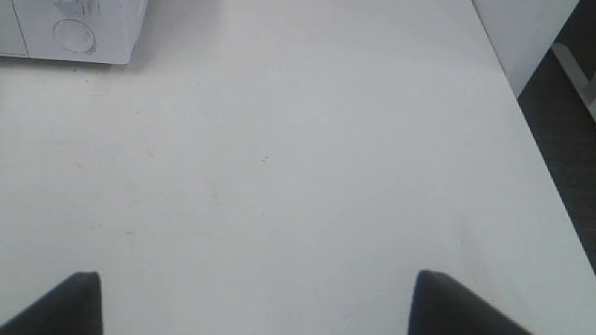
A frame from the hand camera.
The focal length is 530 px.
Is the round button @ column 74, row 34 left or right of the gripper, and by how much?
Roughly 6.2 in left.

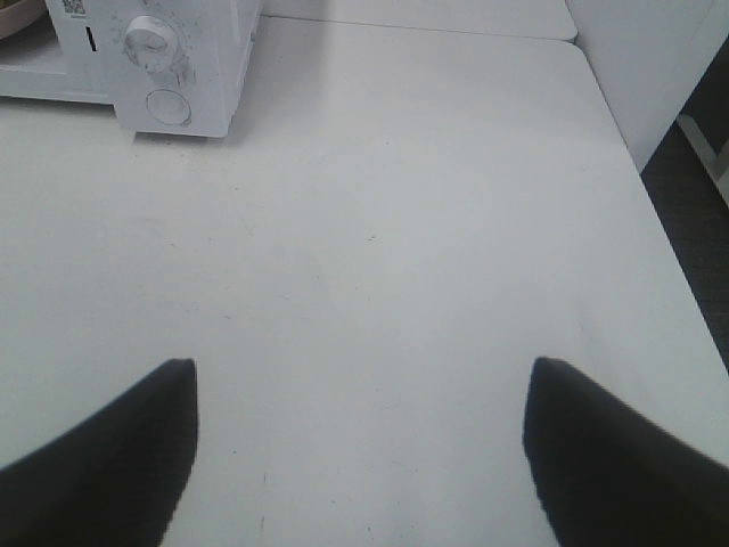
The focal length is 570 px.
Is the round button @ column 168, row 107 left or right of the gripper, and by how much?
Roughly 6.2 in left.

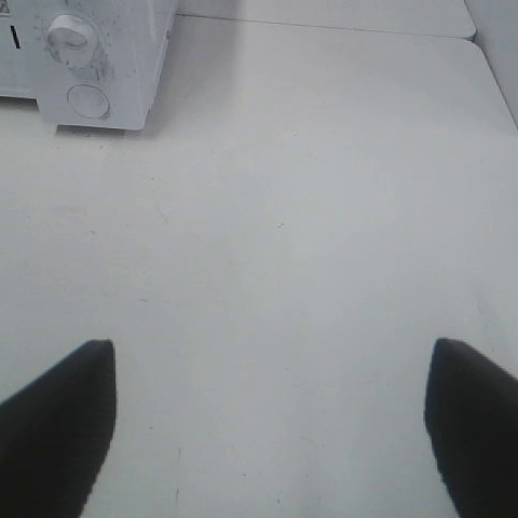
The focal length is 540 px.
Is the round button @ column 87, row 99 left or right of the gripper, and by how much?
Roughly 6.2 in left.

